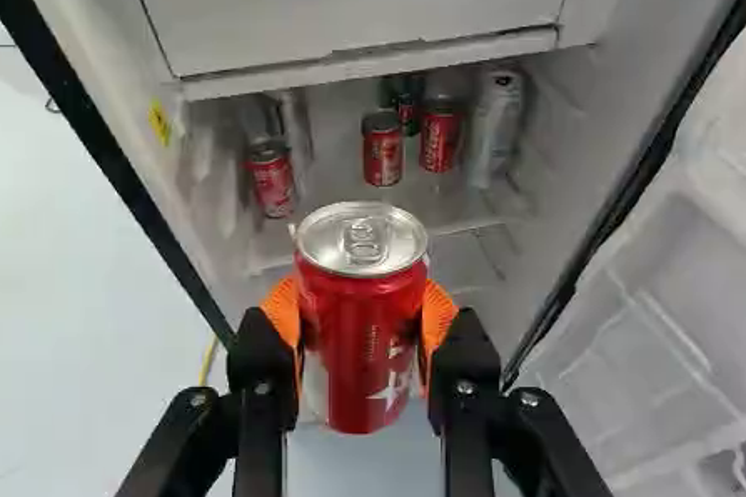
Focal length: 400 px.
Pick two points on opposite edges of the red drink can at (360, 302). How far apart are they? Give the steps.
True size ≈ 11.8 cm
Edge pixels: (360, 202), (360, 432)
Size in pixels = 432 − 202 = 230 px
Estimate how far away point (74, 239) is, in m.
1.065
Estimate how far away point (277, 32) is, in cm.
30.5
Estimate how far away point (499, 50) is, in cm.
36.5
